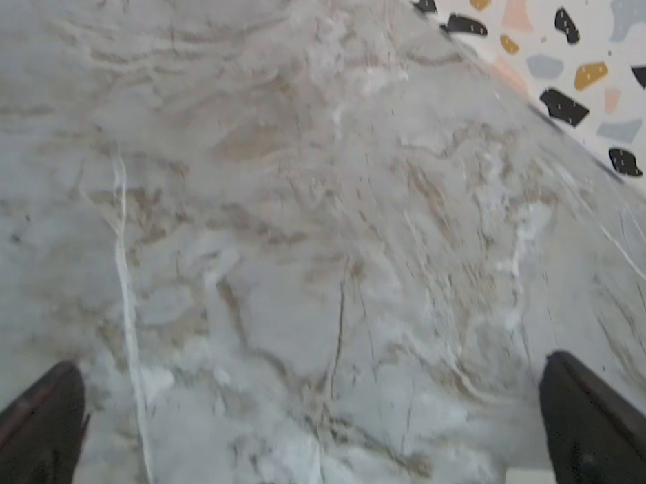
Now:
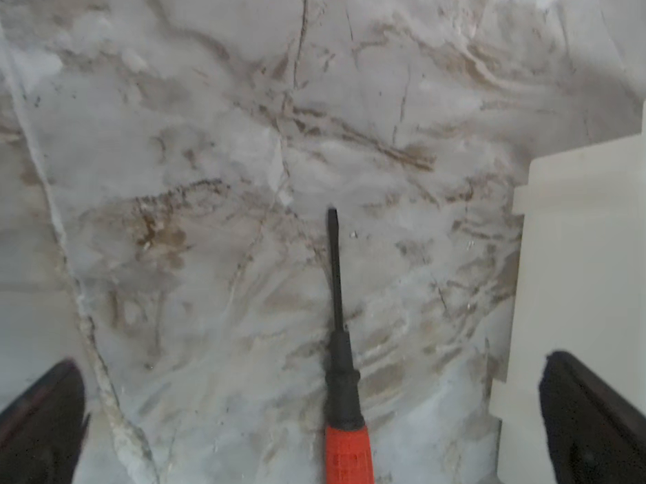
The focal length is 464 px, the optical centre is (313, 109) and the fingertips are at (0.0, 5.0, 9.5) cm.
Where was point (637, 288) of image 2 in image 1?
out of view
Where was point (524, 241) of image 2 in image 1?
out of view
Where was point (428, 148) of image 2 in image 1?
[427, 456]
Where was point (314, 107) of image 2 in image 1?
[344, 417]
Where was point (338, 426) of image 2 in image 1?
out of view
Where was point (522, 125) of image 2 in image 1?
[498, 435]
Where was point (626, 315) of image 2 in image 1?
out of view
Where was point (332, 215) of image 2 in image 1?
out of view
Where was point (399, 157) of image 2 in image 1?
[406, 464]
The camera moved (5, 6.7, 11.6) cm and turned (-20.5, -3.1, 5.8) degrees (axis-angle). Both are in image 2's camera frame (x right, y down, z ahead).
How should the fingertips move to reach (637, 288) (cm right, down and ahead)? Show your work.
Same point in image 1: out of view, so can't triangulate
Estimated depth ≈ 17.0 cm
Right of the camera ≈ 11.9 cm
Down from the camera ≈ 6.1 cm
Offset = (right, down, depth) − fingertips = (11.9, 6.1, 17.0) − (0.0, 5.0, 9.5) = (11.9, 1.1, 7.5) cm
Would the fingertips close on that exact spot? no
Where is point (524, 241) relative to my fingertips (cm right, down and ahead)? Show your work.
Same point in image 1: out of view, so can't triangulate
Estimated depth ≈ 24.0 cm
Right of the camera ≈ 11.0 cm
Down from the camera ≈ 6.4 cm
Offset = (right, down, depth) − fingertips = (11.0, 6.4, 24.0) − (0.0, 5.0, 9.5) = (11.0, 1.4, 14.5) cm
Would the fingertips close on that exact spot? no
